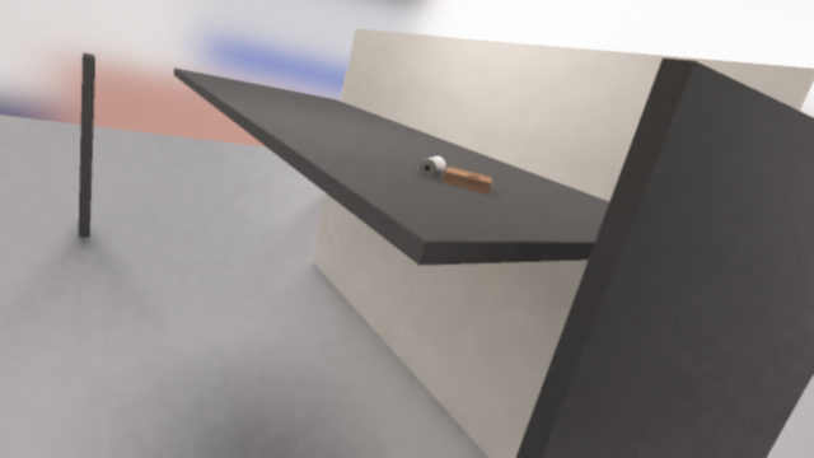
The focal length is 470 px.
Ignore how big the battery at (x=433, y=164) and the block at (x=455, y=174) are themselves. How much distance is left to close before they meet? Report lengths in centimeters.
0.8 cm
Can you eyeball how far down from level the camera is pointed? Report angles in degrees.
17°
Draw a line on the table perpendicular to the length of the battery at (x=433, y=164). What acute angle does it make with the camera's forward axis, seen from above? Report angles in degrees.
69°
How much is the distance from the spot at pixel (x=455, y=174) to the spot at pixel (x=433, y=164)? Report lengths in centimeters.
4.7 cm
